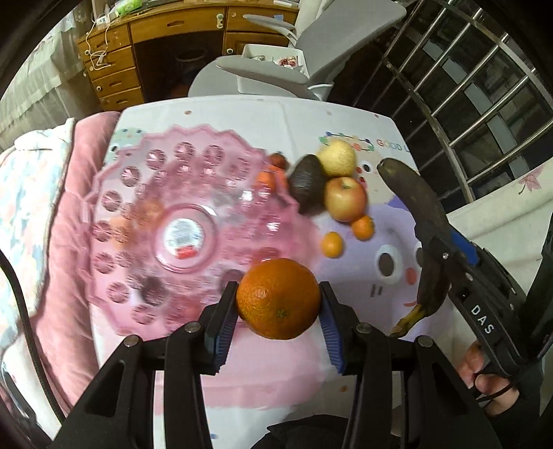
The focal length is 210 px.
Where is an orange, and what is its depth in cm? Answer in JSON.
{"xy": [277, 295], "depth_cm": 9.6}
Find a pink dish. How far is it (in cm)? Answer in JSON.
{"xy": [181, 220], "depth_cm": 27.6}
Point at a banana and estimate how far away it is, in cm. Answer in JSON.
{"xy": [411, 189], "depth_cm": 14.8}
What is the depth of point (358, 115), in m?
0.427
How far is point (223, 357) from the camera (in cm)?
7.5
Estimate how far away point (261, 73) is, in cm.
39.4
